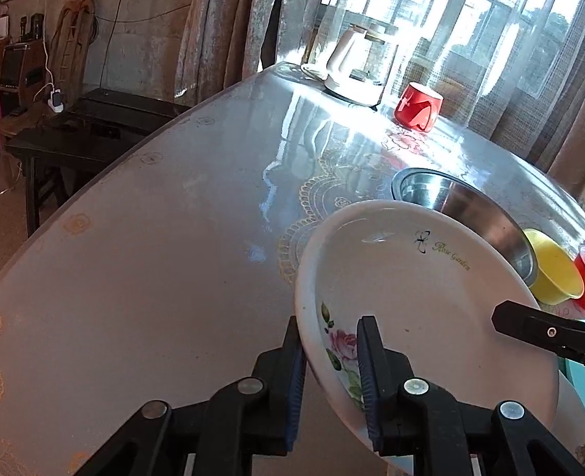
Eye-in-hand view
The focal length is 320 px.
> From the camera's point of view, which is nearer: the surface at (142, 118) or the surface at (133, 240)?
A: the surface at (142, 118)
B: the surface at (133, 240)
B
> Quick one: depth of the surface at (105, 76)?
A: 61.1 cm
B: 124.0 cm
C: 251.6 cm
B
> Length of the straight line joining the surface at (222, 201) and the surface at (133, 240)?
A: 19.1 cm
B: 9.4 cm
B
